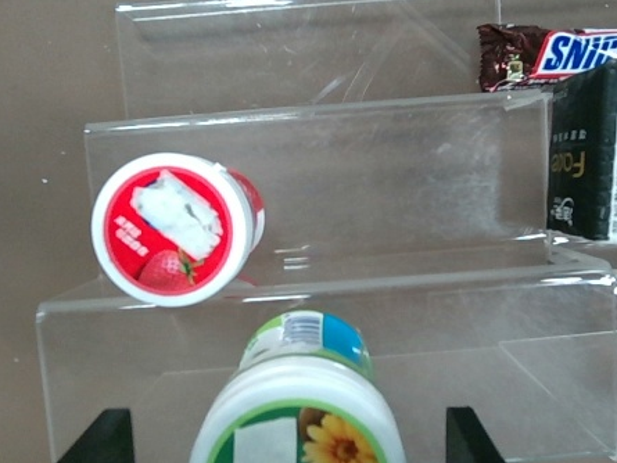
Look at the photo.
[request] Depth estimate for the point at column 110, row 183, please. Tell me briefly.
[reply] Around 187 millimeters.
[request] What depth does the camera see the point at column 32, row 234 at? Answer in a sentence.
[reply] The point at column 32, row 234 sits about 362 millimeters away.
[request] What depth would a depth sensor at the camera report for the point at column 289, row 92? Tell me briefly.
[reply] Close to 352 millimeters.
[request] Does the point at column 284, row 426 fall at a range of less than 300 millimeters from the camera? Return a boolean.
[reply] true
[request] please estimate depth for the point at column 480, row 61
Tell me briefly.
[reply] Close to 346 millimeters.
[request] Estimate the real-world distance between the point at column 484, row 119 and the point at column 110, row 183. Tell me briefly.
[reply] 183 millimeters
